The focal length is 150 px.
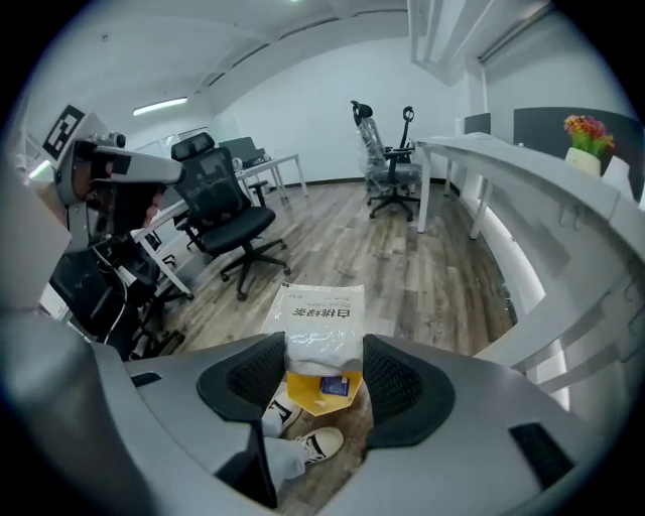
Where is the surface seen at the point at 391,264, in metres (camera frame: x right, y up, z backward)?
(0.473, -0.014, -0.996)

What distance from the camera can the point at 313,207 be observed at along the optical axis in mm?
2125

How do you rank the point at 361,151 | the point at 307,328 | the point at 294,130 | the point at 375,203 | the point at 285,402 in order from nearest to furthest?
the point at 307,328
the point at 285,402
the point at 361,151
the point at 375,203
the point at 294,130

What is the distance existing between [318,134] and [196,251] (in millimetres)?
2901

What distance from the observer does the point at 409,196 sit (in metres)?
1.85

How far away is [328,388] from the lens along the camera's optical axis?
51.6 centimetres

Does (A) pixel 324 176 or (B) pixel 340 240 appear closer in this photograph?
(B) pixel 340 240

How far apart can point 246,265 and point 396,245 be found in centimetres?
119.8

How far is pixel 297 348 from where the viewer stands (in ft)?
0.31

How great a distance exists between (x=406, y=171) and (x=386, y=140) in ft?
4.74

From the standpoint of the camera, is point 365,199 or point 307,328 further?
point 365,199

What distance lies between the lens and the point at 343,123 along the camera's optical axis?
6.739 feet

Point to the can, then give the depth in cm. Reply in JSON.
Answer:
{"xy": [307, 388], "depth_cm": 47.2}

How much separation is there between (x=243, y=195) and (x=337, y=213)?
107.8 centimetres

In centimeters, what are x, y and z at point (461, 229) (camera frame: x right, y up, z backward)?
(128.3, 30.9, -111.3)

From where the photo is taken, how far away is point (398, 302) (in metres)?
0.77

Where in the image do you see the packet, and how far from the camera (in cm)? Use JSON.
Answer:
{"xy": [323, 328], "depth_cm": 10.3}

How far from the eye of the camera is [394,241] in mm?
1176

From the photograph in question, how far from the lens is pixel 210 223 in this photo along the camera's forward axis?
3.333ft
